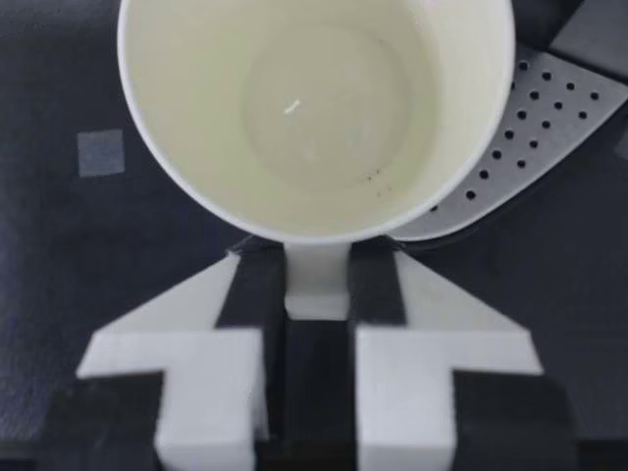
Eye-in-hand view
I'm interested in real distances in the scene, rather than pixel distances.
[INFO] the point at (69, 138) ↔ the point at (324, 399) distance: 0.151 m
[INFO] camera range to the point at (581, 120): 0.224 m
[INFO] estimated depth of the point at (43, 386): 0.250 m
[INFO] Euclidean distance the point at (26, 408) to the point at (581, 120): 0.238 m
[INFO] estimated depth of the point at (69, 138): 0.263 m
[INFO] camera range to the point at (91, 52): 0.268 m
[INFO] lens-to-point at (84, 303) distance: 0.254 m
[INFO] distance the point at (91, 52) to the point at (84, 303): 0.108 m
